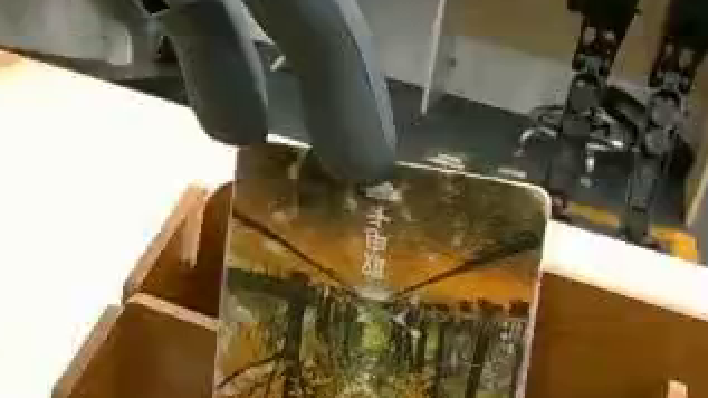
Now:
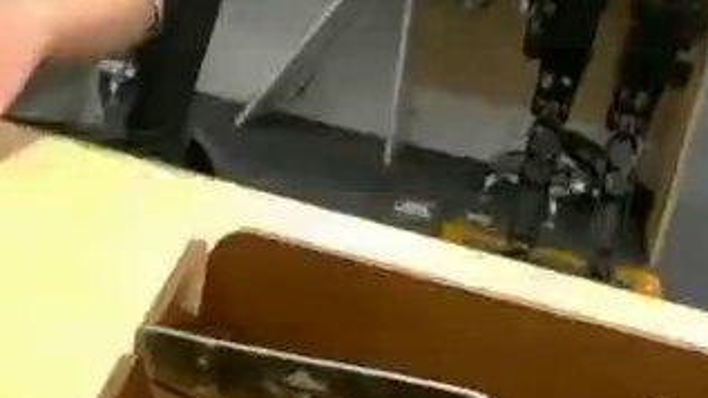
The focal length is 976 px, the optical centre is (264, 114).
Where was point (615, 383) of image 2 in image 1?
[639, 360]
